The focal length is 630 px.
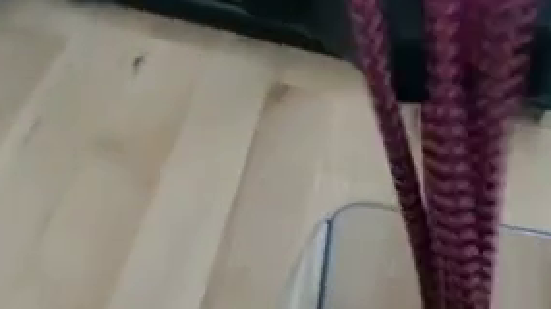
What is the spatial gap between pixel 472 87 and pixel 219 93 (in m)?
0.378

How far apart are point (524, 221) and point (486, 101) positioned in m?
0.355

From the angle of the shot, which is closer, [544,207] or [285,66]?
[544,207]

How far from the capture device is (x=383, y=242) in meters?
0.380

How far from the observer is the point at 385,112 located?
0.285ft

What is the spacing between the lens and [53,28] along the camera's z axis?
1.565 feet

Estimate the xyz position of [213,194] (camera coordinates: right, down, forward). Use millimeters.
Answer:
(-36, 25, 394)

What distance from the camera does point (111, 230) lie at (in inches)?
14.55

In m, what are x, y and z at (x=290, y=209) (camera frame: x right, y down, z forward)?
(0.010, 0.034, 0.391)

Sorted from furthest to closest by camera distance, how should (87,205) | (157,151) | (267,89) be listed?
(267,89)
(157,151)
(87,205)

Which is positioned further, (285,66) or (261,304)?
(285,66)

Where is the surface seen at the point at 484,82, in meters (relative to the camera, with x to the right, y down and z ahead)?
(0.027, -0.010, 0.079)

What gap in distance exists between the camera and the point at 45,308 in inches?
13.19

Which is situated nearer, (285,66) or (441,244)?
(441,244)

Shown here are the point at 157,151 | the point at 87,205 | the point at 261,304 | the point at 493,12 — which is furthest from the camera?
the point at 157,151

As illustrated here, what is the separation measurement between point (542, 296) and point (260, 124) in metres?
0.216

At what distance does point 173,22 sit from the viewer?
0.496 m

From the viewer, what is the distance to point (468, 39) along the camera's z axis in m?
0.078

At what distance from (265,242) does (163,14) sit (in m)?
0.210

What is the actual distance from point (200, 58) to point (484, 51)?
0.405 metres

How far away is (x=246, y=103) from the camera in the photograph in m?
0.448

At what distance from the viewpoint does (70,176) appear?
39.3 cm

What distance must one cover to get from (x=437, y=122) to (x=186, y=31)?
42.5 cm
